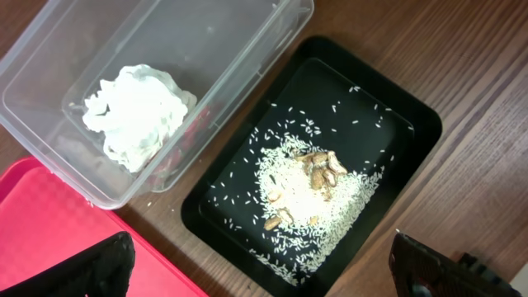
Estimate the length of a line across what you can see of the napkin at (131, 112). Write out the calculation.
Actual span ≈ 12.0 cm
Edges: (102, 148), (166, 72)
Apparent span = √((166 - 102)² + (148 - 72)²) = 99 px
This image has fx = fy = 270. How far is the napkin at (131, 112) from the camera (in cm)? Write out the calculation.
Distance from the camera = focal length · actual span / apparent span = 270 · 12.0 / 99 = 32.7 cm
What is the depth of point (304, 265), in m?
0.325
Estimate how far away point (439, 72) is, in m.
0.332
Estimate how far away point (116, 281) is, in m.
0.085
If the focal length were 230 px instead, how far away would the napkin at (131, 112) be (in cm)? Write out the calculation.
Distance from the camera = focal length · actual span / apparent span = 230 · 12.0 / 99 = 27.9 cm
